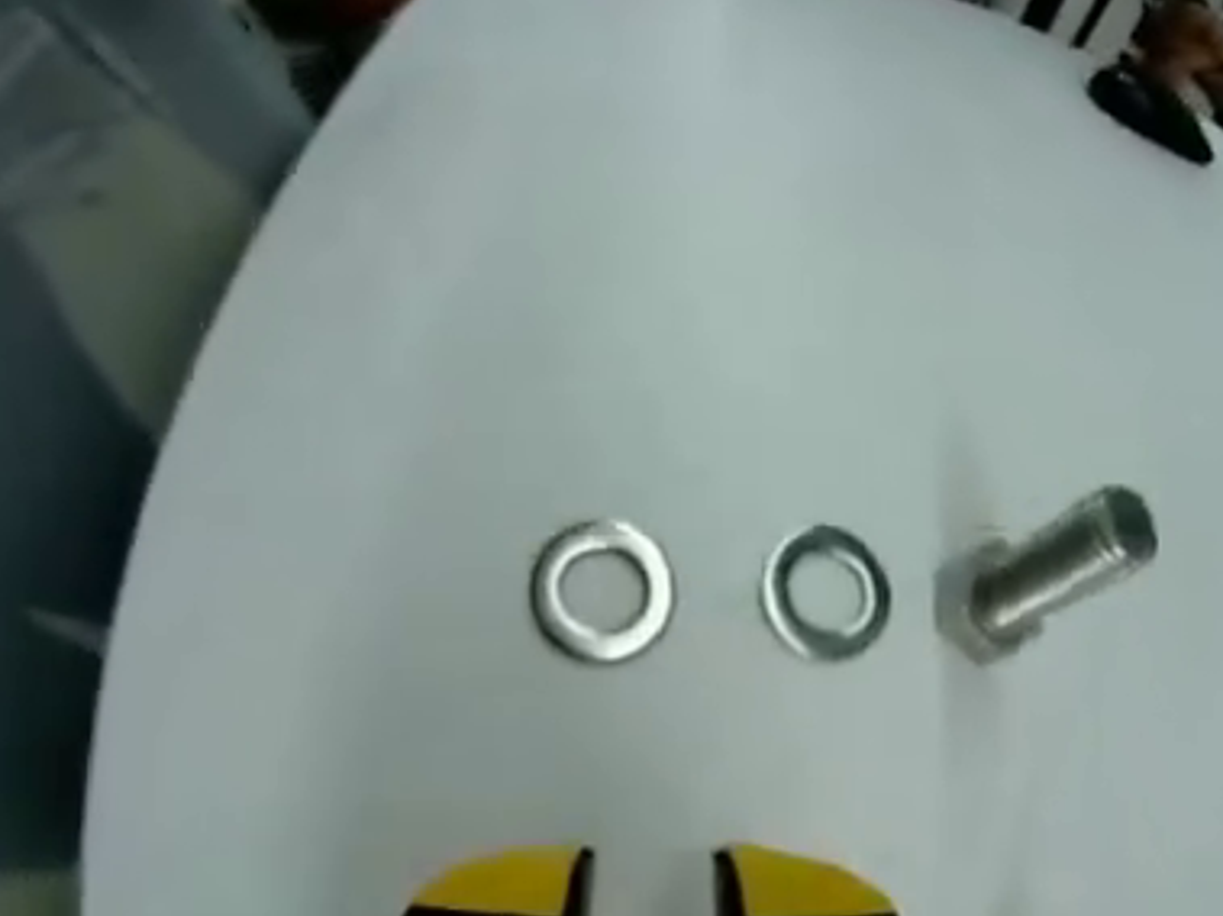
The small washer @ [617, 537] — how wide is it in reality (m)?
Somewhere near 0.034 meters.
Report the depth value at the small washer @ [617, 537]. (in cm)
Around 17.2 centimeters.
